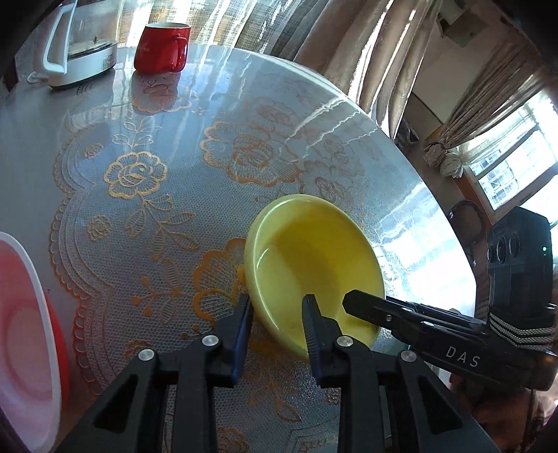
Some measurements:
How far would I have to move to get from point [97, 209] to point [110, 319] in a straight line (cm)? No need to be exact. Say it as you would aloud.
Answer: Eight centimetres
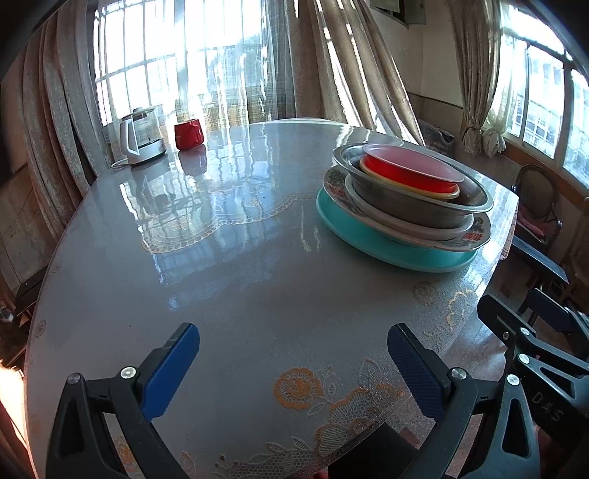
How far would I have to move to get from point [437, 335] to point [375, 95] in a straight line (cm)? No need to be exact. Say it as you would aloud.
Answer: One hundred forty-three centimetres
